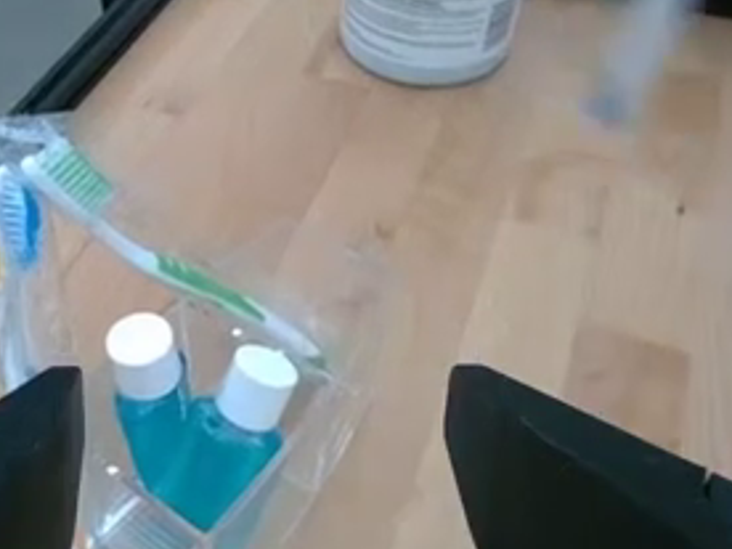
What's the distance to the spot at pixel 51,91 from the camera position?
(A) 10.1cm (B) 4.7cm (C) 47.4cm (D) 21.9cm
(C) 47.4cm
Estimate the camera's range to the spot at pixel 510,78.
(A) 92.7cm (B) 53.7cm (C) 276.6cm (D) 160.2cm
(B) 53.7cm
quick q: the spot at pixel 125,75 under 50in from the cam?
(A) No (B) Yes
(B) Yes
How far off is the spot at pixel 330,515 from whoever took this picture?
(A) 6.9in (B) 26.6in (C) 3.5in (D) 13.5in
(D) 13.5in
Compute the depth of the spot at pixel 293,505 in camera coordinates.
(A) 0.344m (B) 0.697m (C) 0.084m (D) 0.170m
(A) 0.344m
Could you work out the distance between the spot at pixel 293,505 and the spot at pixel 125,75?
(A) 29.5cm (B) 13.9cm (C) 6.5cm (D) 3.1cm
(A) 29.5cm
